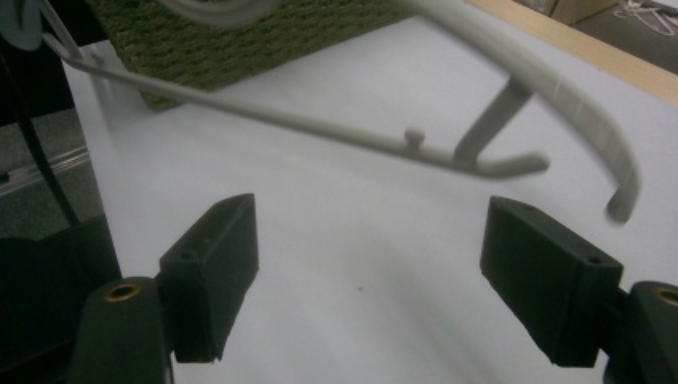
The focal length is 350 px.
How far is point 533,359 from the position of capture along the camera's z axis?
209 mm

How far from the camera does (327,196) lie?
0.29m

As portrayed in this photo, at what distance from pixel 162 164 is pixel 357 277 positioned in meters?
0.20

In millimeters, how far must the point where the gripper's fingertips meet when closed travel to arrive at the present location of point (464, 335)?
153

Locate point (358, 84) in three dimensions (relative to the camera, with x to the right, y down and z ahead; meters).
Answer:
(0.022, -0.117, 0.376)

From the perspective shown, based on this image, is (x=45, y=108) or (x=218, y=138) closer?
(x=218, y=138)

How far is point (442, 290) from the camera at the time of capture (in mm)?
237

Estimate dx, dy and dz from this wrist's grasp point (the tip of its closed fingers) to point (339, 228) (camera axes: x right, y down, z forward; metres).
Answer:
(-0.008, 0.021, 0.158)

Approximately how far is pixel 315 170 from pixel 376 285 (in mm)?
115

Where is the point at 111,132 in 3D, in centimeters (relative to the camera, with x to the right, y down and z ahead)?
(-22.5, -5.9, 34.1)

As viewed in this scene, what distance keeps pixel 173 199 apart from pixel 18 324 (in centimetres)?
14.5

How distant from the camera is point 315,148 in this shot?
321 millimetres

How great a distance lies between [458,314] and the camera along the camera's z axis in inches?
8.94

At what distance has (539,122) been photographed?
13.01 inches

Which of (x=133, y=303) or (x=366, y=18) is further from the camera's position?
(x=366, y=18)

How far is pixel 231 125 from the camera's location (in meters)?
0.34

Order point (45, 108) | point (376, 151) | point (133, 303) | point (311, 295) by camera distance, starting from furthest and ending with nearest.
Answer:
point (45, 108), point (376, 151), point (311, 295), point (133, 303)

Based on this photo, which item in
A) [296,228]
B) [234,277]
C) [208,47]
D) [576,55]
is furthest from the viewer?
[576,55]

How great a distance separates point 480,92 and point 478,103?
0.061 feet

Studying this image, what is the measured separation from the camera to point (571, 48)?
42.6cm

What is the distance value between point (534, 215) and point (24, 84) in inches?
58.91

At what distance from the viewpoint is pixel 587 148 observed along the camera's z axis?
0.31 meters

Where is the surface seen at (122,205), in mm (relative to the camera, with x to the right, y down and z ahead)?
(-180, 11, 288)

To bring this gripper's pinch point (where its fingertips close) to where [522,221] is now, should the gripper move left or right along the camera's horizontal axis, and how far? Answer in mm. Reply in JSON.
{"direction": "right", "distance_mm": 37}

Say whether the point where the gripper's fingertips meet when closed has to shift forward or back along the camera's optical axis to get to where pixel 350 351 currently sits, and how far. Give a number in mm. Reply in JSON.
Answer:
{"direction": "forward", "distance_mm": 104}

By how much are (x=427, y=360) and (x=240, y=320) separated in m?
0.12

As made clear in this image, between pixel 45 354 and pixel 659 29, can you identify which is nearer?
pixel 45 354
